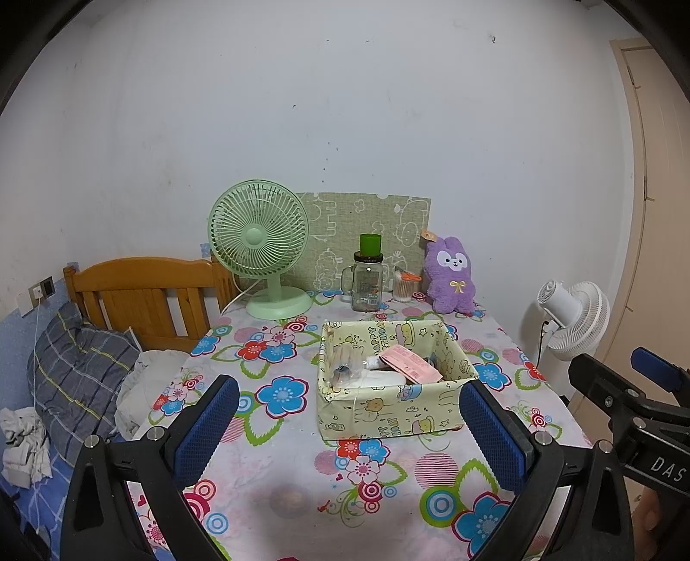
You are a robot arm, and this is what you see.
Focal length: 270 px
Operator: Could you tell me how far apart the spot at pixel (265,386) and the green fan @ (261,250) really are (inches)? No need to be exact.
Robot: 10 in.
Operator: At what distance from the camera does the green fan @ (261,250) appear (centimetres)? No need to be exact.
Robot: 51 cm.
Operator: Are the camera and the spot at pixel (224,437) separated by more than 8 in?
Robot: Yep.
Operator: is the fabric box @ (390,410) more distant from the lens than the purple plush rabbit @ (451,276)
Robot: Nope.
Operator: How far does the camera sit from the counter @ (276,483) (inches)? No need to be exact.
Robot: 10 in.
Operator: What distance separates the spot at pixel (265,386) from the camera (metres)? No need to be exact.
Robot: 0.41 m.
